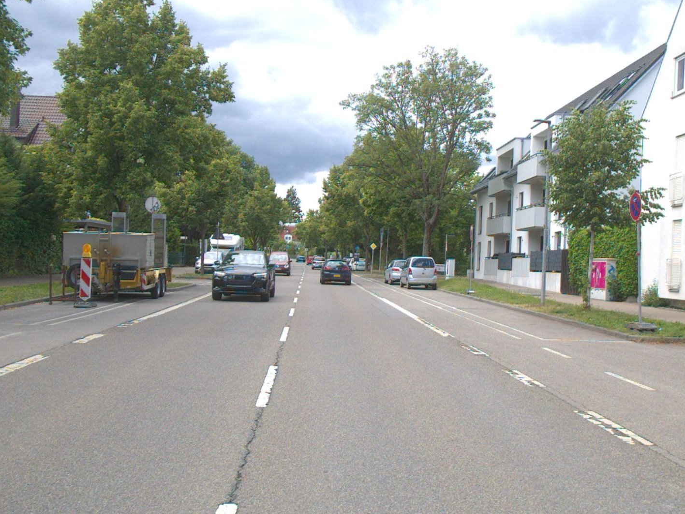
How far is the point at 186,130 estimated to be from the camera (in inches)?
1249

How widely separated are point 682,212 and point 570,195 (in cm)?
568

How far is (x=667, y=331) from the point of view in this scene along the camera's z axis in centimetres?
1655

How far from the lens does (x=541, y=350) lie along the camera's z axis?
14.0 meters

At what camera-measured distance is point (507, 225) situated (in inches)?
2122

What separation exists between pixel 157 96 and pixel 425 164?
33674 mm

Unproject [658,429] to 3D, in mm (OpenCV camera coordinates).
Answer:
(3028, 1569, 7499)

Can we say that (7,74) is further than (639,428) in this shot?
Yes

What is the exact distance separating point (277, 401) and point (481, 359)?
5.06m

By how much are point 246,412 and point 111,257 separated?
17.3 meters

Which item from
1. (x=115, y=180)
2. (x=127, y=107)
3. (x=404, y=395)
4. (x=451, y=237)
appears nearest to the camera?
(x=404, y=395)

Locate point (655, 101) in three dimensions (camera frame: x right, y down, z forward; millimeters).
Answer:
(11794, -5565, 29456)

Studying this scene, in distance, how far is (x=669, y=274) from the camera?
26337mm

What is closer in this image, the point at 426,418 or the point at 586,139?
the point at 426,418

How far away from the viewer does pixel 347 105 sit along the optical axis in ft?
181

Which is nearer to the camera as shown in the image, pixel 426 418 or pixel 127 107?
pixel 426 418

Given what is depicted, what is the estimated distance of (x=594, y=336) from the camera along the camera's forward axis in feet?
56.5

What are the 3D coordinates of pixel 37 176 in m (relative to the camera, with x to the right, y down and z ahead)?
(-12.78, -3.20, 32.61)

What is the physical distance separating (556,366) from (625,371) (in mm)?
992

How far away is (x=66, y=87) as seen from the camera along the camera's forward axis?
33.4 metres

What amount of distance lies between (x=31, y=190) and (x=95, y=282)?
41.5 ft

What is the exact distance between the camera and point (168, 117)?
32.6 meters

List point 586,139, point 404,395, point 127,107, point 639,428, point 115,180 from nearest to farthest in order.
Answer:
point 639,428 < point 404,395 < point 586,139 < point 127,107 < point 115,180
